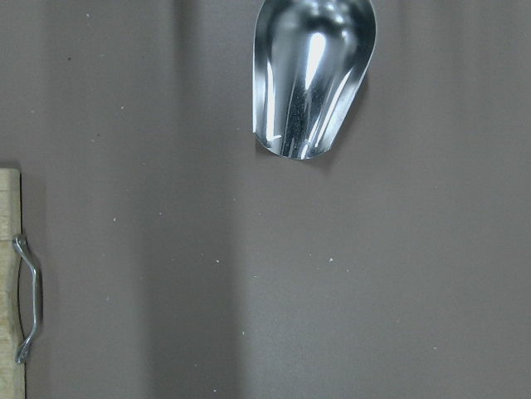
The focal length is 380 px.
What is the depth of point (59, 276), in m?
0.36
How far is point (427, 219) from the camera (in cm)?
34.2
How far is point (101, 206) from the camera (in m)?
0.36
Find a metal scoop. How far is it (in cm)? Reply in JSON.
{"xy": [314, 45], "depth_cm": 31.9}
